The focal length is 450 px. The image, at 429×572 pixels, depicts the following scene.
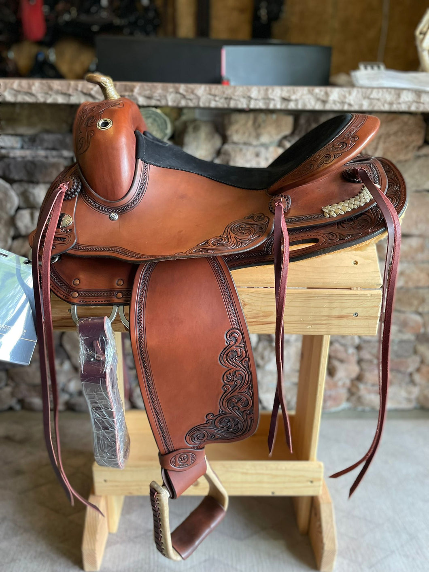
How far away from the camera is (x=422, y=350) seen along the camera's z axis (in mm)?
1702

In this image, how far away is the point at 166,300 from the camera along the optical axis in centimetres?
77

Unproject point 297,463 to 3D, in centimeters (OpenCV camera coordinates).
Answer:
(21, 44, 113)

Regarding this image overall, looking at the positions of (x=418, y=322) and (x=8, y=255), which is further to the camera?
(x=418, y=322)

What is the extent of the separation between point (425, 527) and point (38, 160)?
1597 millimetres

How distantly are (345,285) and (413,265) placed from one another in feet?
2.87

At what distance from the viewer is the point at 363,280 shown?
0.87 m

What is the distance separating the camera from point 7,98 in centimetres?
125

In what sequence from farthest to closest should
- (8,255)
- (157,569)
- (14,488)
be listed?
1. (14,488)
2. (157,569)
3. (8,255)

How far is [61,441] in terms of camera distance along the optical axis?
159cm

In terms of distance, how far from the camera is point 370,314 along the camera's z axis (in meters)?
0.86

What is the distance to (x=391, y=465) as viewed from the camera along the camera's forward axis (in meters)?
1.50

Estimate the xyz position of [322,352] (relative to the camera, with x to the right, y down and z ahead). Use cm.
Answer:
(26, 16, 106)

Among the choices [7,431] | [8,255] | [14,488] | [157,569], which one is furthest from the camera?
[7,431]

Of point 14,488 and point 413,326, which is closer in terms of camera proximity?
point 14,488

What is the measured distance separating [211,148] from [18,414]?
122 centimetres

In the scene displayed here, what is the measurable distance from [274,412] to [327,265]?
306mm

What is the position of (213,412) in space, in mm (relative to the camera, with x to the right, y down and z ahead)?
(-2, 219, 781)

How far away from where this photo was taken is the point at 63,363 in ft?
5.49

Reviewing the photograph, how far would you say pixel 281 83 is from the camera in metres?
1.32

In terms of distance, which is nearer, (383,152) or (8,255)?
(8,255)

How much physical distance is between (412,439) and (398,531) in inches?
18.5

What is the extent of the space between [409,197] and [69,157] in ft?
3.79
